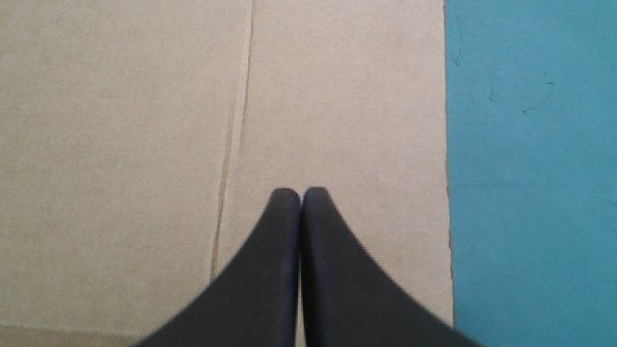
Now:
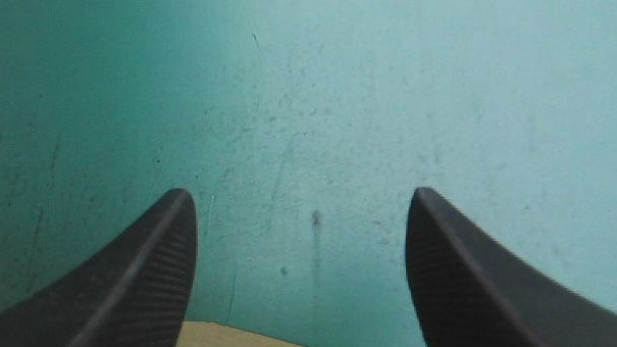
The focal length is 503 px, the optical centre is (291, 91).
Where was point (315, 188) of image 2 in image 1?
out of view
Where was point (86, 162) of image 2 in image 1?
out of view
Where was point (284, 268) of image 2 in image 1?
out of view
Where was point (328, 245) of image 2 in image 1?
out of view
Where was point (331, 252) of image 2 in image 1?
out of view
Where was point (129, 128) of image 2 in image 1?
out of view
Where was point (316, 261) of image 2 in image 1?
out of view
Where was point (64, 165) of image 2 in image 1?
out of view
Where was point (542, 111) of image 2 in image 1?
out of view
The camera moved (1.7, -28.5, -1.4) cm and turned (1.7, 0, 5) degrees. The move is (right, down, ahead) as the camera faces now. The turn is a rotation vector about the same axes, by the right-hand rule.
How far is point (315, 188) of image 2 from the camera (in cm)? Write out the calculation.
In image 1: out of view, so can't triangulate
Depth ≈ 34.5 cm
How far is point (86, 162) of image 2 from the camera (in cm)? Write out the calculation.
In image 1: out of view, so can't triangulate
Depth ≈ 37.0 cm
